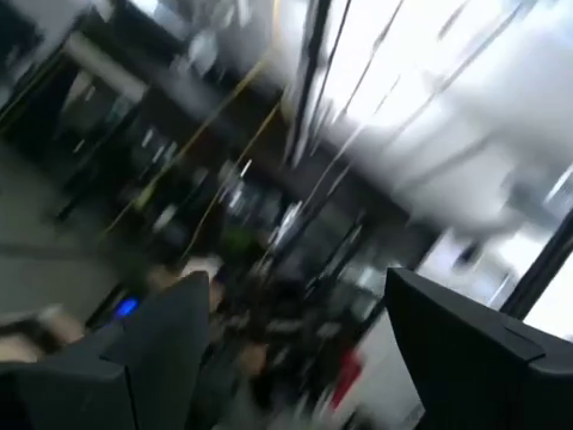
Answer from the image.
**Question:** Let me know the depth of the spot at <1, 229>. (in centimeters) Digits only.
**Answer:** 327.3

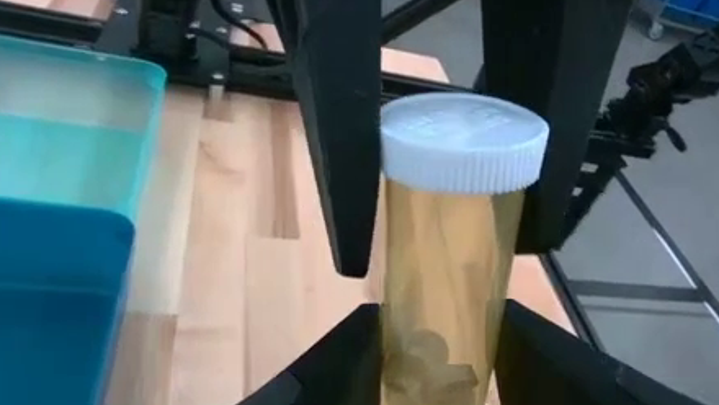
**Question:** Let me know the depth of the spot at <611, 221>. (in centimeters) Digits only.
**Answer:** 232.2

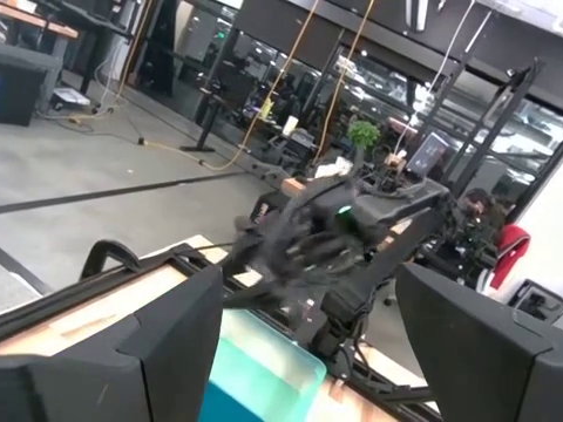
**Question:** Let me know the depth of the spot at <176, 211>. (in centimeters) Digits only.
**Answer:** 329.8

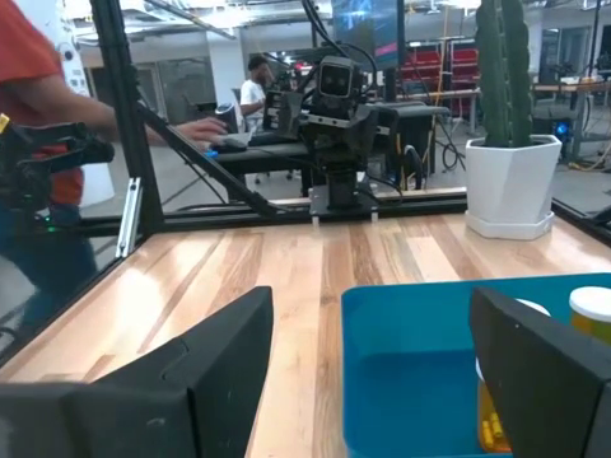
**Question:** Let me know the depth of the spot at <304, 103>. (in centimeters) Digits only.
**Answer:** 57.1

